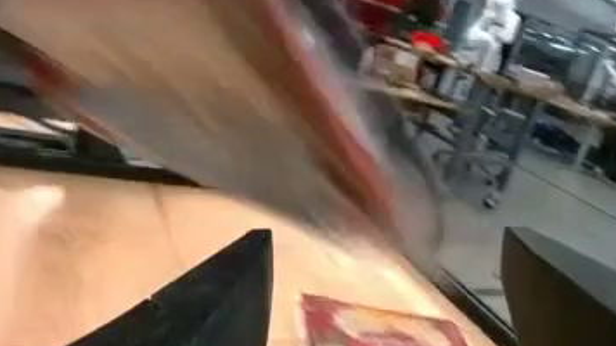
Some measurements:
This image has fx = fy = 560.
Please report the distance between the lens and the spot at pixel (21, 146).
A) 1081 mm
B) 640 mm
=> B)
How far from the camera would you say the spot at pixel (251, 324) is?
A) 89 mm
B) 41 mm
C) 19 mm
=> A)
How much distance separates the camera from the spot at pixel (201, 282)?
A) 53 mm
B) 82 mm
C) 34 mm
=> B)
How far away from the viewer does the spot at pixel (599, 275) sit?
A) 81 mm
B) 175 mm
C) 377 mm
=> A)
